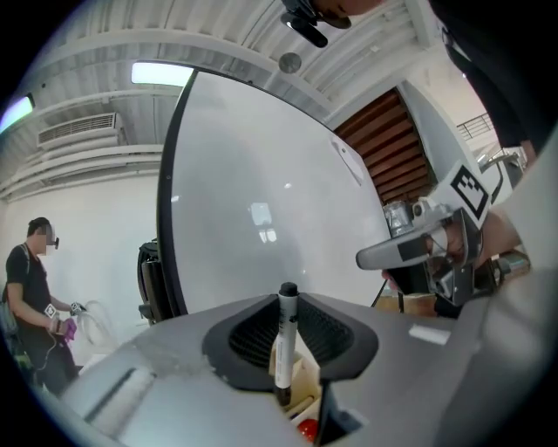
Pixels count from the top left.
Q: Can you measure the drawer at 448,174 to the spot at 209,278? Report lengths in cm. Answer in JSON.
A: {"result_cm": null}
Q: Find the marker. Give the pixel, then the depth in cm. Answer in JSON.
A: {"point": [283, 345], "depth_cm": 10.0}
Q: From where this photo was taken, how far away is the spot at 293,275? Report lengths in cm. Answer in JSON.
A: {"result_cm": 23.7}
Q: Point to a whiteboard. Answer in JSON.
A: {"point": [262, 210]}
